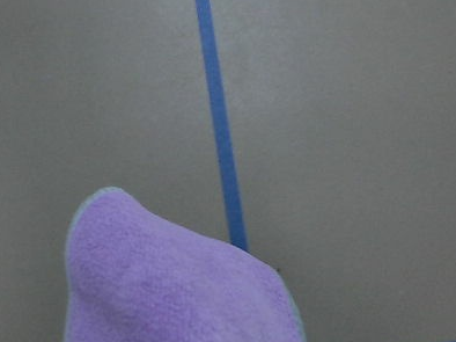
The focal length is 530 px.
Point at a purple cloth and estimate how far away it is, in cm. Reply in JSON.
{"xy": [175, 308], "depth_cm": 19.0}
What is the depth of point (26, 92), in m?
0.365
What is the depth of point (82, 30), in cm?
37.7
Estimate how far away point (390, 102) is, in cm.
34.8
